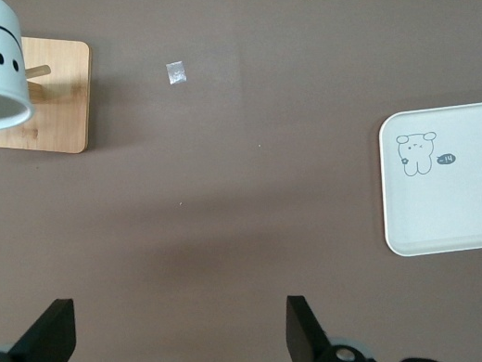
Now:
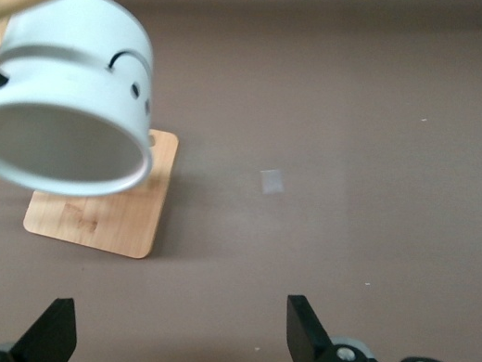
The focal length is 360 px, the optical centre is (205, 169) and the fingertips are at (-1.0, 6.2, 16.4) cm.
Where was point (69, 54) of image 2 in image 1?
out of view
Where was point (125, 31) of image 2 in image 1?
out of view
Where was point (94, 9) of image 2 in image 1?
out of view
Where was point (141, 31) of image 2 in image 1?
out of view
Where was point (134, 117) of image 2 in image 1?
[4, 80]
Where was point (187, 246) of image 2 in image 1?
[115, 137]
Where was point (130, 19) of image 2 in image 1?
out of view
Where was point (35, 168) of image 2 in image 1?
out of view
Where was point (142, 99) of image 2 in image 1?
[8, 61]
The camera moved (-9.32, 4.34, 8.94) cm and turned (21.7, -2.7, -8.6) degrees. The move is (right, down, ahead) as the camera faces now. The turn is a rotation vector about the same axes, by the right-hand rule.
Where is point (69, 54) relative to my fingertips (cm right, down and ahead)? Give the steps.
Match in image 1: out of view, so can't triangulate
Estimated depth ~ 17.4 cm
Right of the camera = (x - centre x) * depth / focal length = (69 - 205) * 17.4 / 360 = -6.6 cm
Down from the camera = (y - centre y) * depth / focal length = (54 - 169) * 17.4 / 360 = -5.6 cm
From the fingertips = (right, down, depth) - fingertips = (-6.6, -5.6, 17.4) - (-1.0, 6.2, 16.4) = (-5.6, -11.8, 1.0) cm
Is that point where the fingertips would close? no
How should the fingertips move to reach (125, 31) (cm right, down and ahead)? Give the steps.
Match in image 1: out of view, so can't triangulate
Estimated depth ~ 20.3 cm
Right of the camera = (x - centre x) * depth / focal length = (125 - 205) * 20.3 / 360 = -4.5 cm
Down from the camera = (y - centre y) * depth / focal length = (31 - 169) * 20.3 / 360 = -7.8 cm
From the fingertips = (right, down, depth) - fingertips = (-4.5, -7.8, 20.3) - (-1.0, 6.2, 16.4) = (-3.5, -14.0, 3.9) cm
Is that point where the fingertips would close? no
